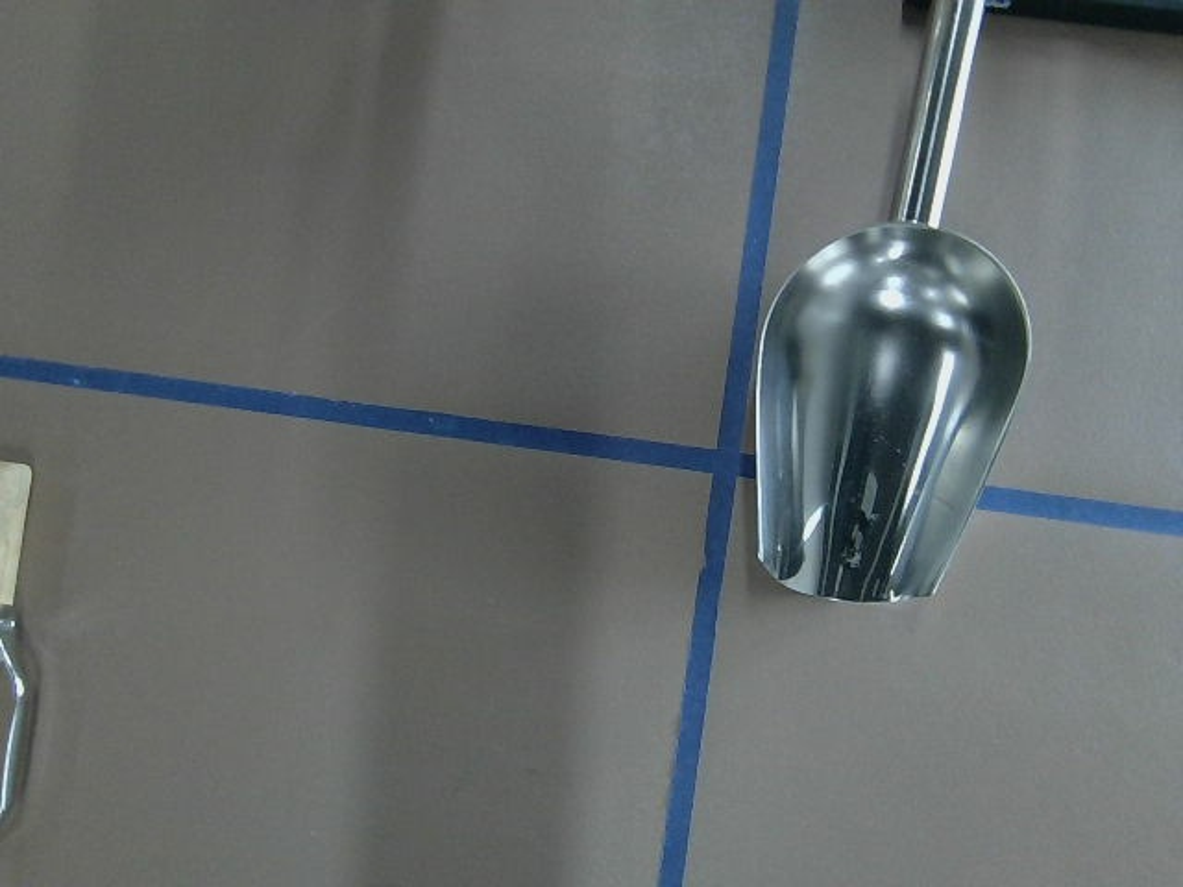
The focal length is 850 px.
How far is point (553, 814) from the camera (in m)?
0.36
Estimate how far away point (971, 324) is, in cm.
31.0
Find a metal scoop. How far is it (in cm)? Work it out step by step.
Location: (897, 340)
Endpoints: (802, 266), (1028, 341)
Size in the image = sqrt((1028 - 802)^2 + (341 - 266)^2) = 238 px
Actual size: about 8.6 cm
Depth = focal length * actual size / size in the image = 850 * 8.6 / 238 = 30.7 cm
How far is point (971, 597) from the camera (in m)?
0.35
